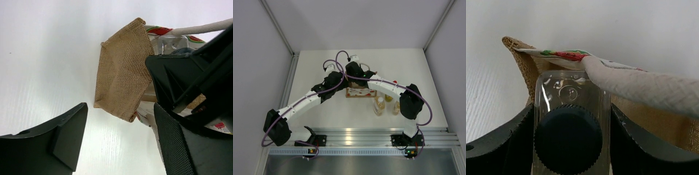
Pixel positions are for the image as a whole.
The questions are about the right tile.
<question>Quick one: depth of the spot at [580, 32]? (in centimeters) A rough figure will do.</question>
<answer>29 centimeters</answer>
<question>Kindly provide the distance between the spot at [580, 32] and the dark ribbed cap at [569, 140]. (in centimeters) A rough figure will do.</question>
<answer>21 centimeters</answer>
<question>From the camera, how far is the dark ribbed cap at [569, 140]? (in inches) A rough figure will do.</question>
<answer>4 inches</answer>
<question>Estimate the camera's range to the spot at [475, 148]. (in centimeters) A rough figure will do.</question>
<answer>7 centimeters</answer>
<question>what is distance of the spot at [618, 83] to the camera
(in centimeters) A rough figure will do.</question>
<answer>9 centimeters</answer>
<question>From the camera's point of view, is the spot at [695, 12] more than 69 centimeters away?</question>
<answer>No</answer>
